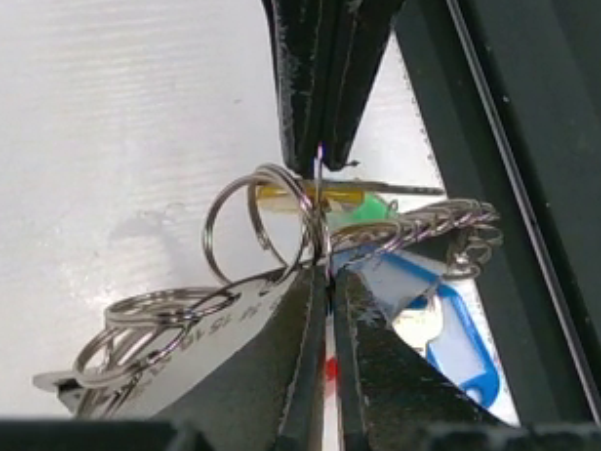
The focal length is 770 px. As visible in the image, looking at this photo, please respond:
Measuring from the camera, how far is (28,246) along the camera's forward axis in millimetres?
271

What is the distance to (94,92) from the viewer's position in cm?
29.4

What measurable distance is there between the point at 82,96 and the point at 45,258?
65 millimetres

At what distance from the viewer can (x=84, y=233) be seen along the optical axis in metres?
0.27

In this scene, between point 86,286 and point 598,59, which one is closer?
point 86,286

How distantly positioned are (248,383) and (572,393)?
0.22m

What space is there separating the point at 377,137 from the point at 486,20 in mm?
78

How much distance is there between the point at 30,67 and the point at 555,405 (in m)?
0.23

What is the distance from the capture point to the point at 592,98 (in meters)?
0.32

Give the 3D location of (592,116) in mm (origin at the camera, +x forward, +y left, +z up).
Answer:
(313, -122, 46)

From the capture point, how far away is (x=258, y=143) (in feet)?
0.96

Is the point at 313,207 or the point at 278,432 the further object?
the point at 313,207

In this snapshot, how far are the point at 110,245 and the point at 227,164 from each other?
0.170 ft

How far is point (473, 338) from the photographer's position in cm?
27.1

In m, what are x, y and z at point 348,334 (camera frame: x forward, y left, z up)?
(0.111, -0.007, -0.016)

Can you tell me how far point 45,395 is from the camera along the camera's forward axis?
0.25 m

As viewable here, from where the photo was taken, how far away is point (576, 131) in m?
0.31

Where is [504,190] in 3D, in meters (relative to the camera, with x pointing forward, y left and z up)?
(0.305, -0.082, 0.014)

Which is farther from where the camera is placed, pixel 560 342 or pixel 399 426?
pixel 560 342

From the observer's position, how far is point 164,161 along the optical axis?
28.7cm

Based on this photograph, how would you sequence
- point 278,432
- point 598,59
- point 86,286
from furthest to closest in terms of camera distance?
1. point 598,59
2. point 86,286
3. point 278,432

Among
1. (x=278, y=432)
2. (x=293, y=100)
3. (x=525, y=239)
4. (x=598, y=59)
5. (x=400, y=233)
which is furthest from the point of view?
(x=598, y=59)

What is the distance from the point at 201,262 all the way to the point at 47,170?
2.58 inches
